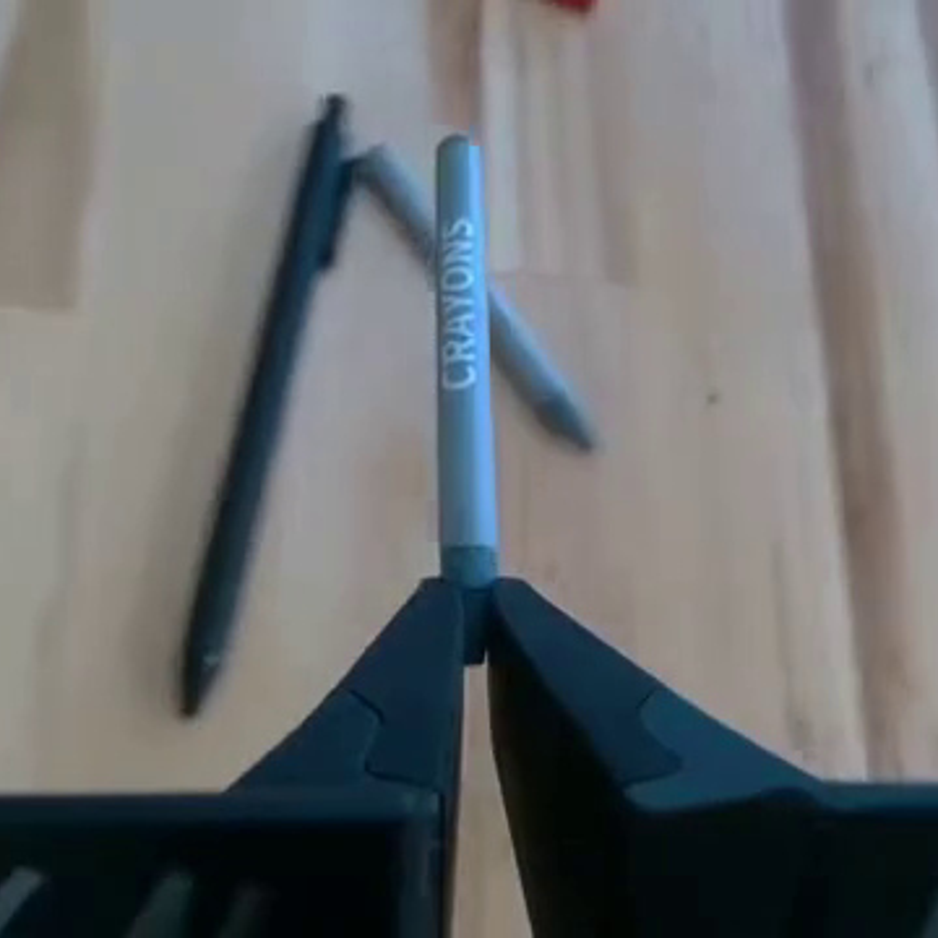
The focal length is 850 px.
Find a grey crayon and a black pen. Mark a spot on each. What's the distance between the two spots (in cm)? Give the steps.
Grey crayon: at (381, 173), depth ≈ 20.2 cm
Black pen: at (324, 178), depth ≈ 19.5 cm
Difference across the image ≈ 1.4 cm
Depth difference = 20.2 - 19.5 = 0.7 cm
Distance = sqrt(difference across the image^2 + depth difference^2) = sqrt(1.4^2 + 0.7^2) = 1.6 cm
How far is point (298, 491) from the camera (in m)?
0.184
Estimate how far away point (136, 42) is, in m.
0.204
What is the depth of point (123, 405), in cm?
18.3
